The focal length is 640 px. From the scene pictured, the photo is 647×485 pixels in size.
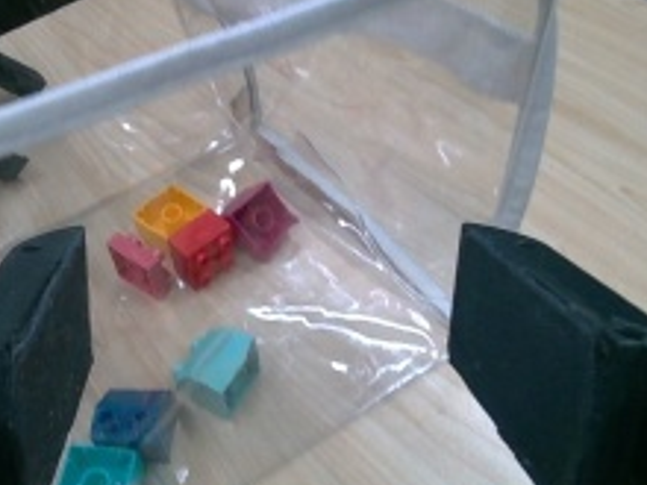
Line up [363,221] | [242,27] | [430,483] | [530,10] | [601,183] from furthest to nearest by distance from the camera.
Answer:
[601,183] → [363,221] → [430,483] → [530,10] → [242,27]

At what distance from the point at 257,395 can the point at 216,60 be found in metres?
0.204

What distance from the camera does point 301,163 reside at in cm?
40.5

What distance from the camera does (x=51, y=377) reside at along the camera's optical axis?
76 mm

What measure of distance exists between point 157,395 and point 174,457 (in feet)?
0.097

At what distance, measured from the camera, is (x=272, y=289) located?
13.87 inches

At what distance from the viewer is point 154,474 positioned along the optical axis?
0.946ft

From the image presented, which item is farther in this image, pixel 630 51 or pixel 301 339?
pixel 630 51

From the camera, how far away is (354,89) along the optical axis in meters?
0.341

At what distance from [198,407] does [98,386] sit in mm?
53

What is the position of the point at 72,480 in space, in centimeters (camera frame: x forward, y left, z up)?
(26.5, 10.8, -10.4)

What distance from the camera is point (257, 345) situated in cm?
33.1

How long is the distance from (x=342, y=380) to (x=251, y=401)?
0.151 ft

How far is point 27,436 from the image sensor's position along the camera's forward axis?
68 millimetres

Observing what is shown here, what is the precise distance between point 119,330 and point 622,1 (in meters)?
0.449

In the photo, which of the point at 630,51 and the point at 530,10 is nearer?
the point at 530,10

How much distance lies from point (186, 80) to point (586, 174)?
0.321 meters

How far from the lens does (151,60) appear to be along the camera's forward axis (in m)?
0.144

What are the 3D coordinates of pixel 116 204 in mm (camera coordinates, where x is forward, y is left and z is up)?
(388, 131, 24)

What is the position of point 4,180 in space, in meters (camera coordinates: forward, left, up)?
(0.396, 0.211, 0.041)

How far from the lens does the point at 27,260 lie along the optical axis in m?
0.084

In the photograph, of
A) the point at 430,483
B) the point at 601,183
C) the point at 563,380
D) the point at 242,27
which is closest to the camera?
the point at 563,380

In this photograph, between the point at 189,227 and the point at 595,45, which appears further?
the point at 595,45
